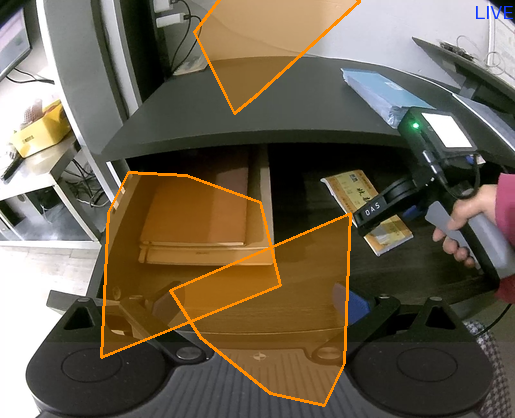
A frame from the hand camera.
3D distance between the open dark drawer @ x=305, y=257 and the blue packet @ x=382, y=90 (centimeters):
28.7
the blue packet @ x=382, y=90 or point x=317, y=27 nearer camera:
blue packet @ x=382, y=90
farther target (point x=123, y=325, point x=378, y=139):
point x=378, y=139
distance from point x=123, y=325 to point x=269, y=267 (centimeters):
23.6
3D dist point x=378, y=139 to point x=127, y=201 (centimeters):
34.1
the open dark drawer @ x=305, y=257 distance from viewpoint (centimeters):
31.5
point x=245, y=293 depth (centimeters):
28.6
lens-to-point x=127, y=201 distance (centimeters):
28.8
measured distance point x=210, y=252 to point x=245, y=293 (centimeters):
6.8
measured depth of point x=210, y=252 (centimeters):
30.1
